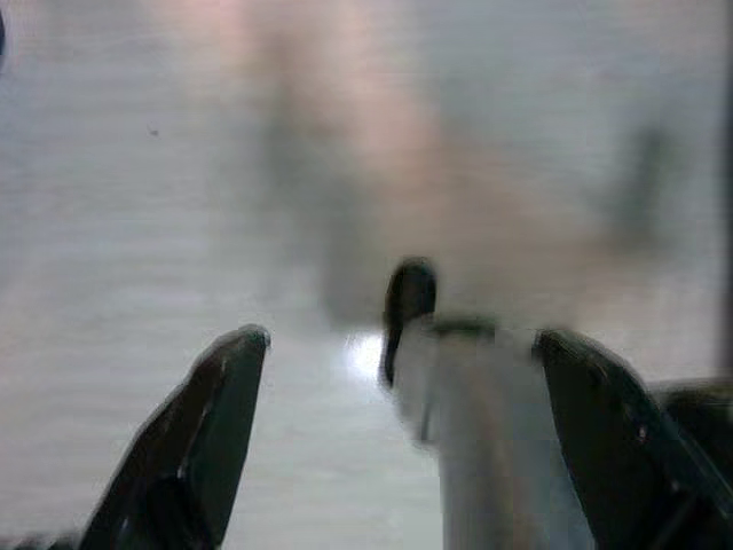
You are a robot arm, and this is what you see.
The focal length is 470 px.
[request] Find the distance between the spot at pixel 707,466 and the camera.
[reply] 6.8 cm
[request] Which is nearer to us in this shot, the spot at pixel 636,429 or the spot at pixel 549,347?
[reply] the spot at pixel 636,429
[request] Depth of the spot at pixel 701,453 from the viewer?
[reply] 7.1 cm
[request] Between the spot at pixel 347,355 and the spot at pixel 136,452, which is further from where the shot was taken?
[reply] the spot at pixel 347,355
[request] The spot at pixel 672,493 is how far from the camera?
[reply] 6.6 cm
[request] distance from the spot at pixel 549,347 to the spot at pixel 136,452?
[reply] 8.5 cm
